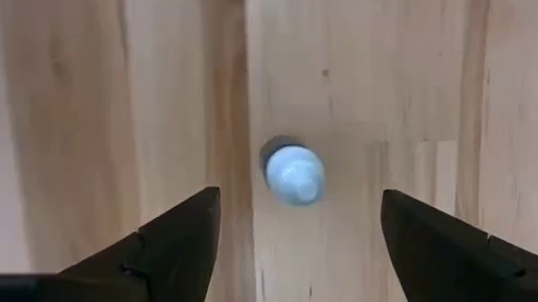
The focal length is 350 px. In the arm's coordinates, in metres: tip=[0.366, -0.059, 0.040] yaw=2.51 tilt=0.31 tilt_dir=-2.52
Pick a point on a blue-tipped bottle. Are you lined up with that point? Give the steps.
Blue-tipped bottle: at (291, 164)
Going straight down, the gripper lands at: (308, 207)
Offset right in the image ≈ -0.006 m
Offset up in the image ≈ 0.014 m
Image right, in the arm's axes = (cos(yaw), sin(yaw)) = (cos(2.51), sin(2.51)) = (-0.807, 0.590)
Image up, in the arm's axes = (-sin(yaw), cos(yaw)) = (-0.590, -0.807)
Move = offset right · image right + offset up · image up = -0.006 · (-0.807, 0.590) + 0.014 · (-0.590, -0.807) = (-0.003, -0.015) m
Target = tip + move = (0.366, -0.059) + (-0.003, -0.015) = (0.363, -0.074) m
Distance to move = √((-0.003)² + (-0.015)²) = 0.015 m
Lined up (within 0.02 m)? 0.015 < 0.02, so yes
